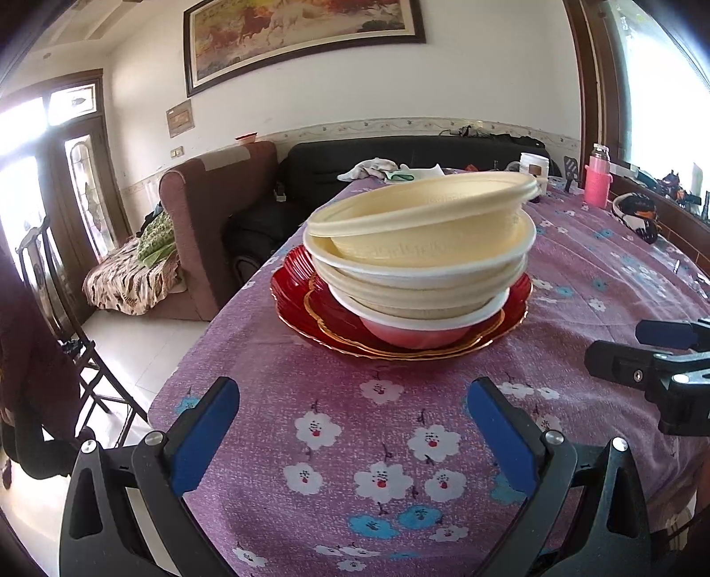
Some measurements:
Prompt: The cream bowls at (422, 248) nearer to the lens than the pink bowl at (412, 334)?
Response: yep

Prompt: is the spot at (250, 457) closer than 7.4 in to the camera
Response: yep

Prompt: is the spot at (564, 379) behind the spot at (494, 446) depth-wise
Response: yep

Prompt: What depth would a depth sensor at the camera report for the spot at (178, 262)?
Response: about 50.3 in

